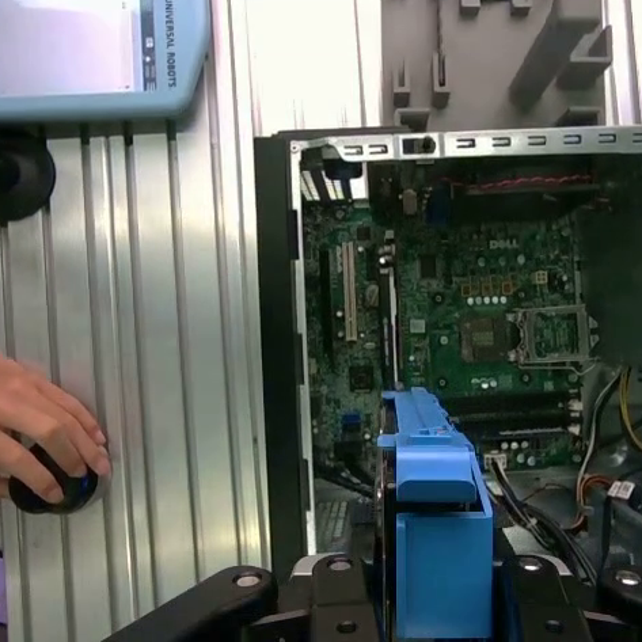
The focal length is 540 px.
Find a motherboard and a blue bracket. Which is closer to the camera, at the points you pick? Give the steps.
Motherboard: pixel (467, 312), depth ≈ 48.0 cm
Blue bracket: pixel (443, 543), depth ≈ 12.0 cm
Depths: 12.0 < 48.0
Closer: blue bracket
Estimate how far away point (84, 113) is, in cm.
46.6
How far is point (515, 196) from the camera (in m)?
0.363
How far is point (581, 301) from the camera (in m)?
0.479
